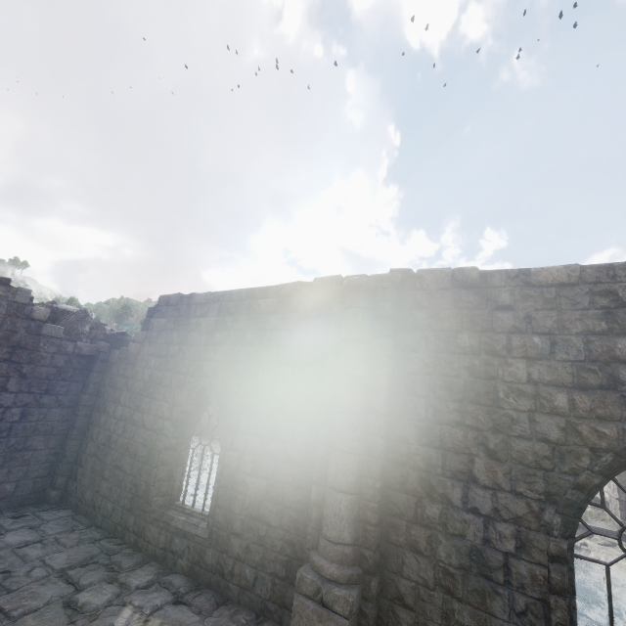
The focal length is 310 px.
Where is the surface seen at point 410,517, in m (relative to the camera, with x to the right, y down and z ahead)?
(1.66, 3.50, 5.34)

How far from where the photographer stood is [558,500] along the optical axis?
450 cm

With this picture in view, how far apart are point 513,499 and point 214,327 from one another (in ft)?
24.2

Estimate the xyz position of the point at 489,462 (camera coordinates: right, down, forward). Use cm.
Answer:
(283, 239, 501)

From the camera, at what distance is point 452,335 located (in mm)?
5809

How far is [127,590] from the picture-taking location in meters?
6.45

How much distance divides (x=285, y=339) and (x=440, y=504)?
4.42 meters

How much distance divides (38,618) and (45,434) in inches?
225

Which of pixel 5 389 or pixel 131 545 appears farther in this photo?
pixel 5 389

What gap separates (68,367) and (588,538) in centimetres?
3509

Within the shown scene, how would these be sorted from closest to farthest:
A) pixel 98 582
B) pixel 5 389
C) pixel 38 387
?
pixel 98 582
pixel 5 389
pixel 38 387

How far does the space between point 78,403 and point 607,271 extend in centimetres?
1398

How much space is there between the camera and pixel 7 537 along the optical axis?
7.66m

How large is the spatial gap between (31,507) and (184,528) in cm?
557

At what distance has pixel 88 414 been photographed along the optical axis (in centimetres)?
1045

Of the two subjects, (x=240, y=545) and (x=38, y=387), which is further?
(x=38, y=387)

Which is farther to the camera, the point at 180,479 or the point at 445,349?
the point at 180,479

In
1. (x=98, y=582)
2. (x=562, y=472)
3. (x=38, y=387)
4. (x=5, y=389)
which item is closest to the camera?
(x=562, y=472)

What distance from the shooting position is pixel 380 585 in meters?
5.29

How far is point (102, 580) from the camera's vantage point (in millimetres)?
6695

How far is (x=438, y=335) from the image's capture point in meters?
5.91

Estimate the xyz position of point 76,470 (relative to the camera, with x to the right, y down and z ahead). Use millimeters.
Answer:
(-7453, 4984, 9875)

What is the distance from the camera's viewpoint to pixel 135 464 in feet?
28.8
